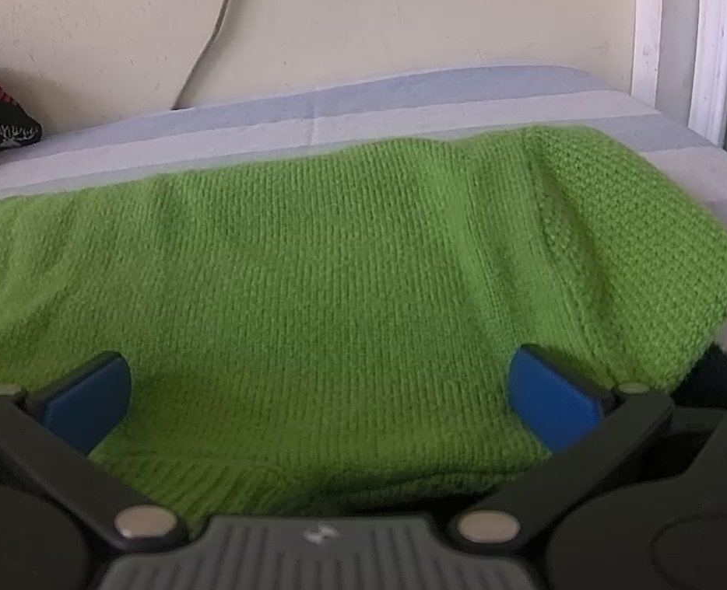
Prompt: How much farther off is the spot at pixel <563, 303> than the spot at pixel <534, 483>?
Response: The spot at pixel <563, 303> sits 74 millimeters further back.

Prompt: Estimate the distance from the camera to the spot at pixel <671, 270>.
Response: About 136 millimeters.

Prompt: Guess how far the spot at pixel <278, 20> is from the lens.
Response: Somewhere near 421 millimeters.

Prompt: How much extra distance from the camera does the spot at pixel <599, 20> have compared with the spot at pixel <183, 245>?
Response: by 280 millimeters

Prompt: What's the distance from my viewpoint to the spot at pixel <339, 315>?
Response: Roughly 147 millimeters from the viewpoint.

